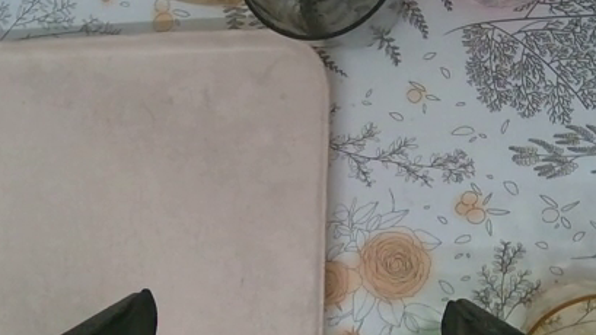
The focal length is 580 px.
What is the distance that the fingertips are from the pale pink tray seen at (x=86, y=172)?
[1] 0.262 m
[2] 0.513 m
[3] 1.974 m
[4] 1.007 m
Answer:
[1]
